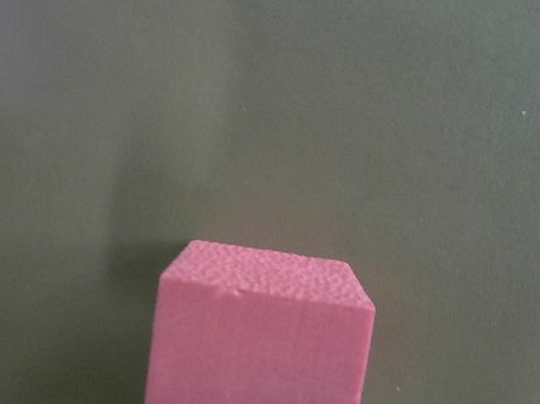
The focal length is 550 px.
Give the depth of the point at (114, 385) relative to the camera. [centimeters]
about 21.6 centimeters

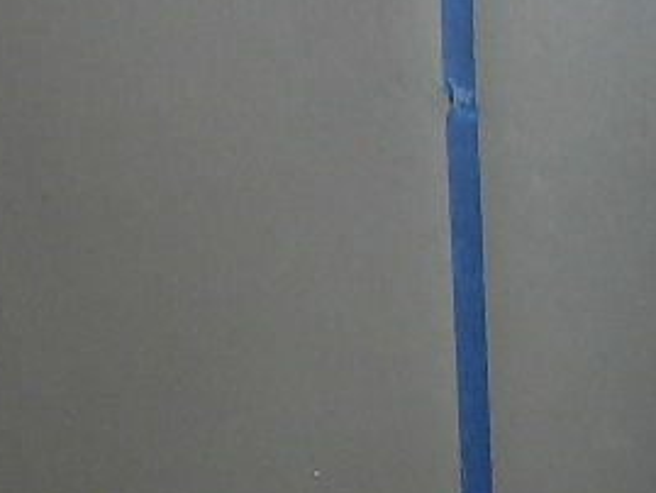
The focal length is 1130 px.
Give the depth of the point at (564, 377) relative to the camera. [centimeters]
about 35.2 centimeters

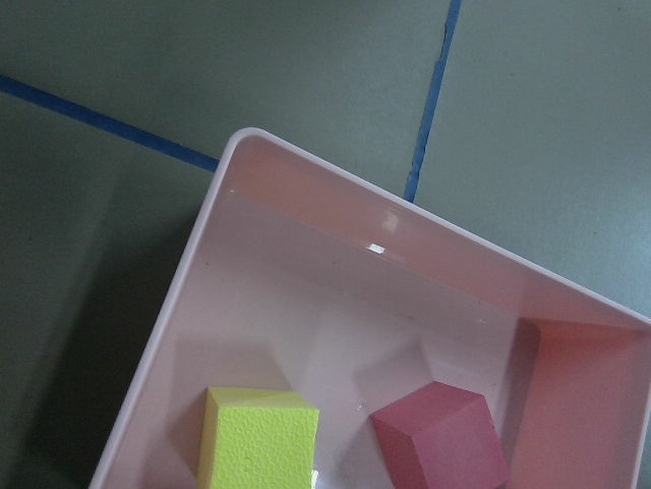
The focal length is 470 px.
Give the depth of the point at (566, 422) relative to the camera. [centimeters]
about 39.4 centimeters

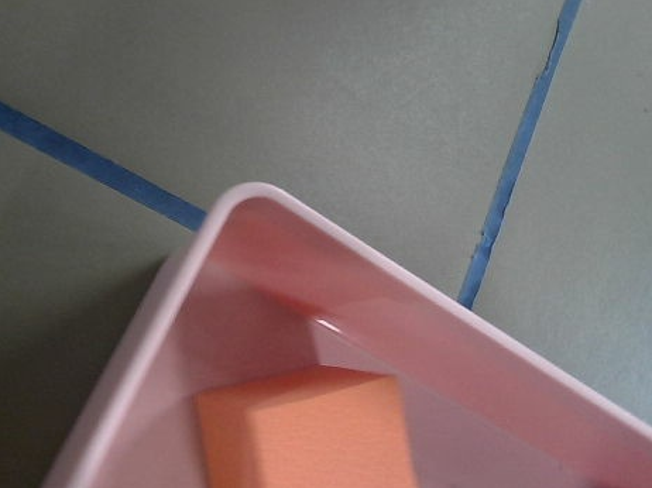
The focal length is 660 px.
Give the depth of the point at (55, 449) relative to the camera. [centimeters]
about 24.6 centimeters

